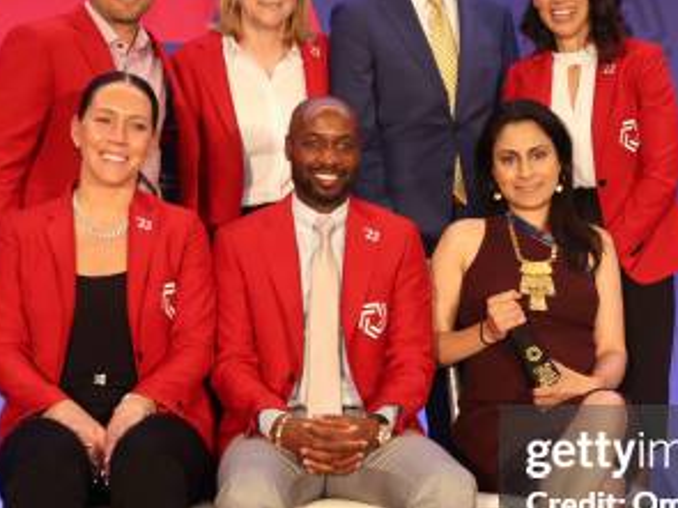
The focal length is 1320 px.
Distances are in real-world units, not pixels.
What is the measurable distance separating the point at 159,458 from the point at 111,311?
1.35 feet

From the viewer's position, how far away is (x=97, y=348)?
2826 millimetres

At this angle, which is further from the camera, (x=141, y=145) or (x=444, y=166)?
(x=444, y=166)

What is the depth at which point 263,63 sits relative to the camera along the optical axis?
337cm

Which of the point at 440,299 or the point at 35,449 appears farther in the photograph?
the point at 440,299

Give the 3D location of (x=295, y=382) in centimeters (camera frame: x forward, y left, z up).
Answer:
(293, 10, -29)

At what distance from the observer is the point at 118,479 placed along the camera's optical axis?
255 centimetres

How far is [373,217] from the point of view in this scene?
3.03 m

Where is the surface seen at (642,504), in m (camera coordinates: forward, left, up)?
(2.89, -0.67, -0.55)

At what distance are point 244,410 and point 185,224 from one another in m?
0.43

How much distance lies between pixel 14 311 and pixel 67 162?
66 cm

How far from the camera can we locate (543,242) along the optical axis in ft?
10.1

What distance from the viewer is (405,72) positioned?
3.42 metres

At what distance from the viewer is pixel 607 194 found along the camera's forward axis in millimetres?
3352

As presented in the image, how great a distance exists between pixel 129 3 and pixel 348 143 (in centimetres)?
76

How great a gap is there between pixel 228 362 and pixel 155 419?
27cm

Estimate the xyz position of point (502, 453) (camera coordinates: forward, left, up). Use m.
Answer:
(2.90, -0.36, -0.44)

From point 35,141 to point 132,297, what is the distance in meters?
0.68

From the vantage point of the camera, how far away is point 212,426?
2.96 metres

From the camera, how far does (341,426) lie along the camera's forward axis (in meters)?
2.73

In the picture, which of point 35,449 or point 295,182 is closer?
point 35,449
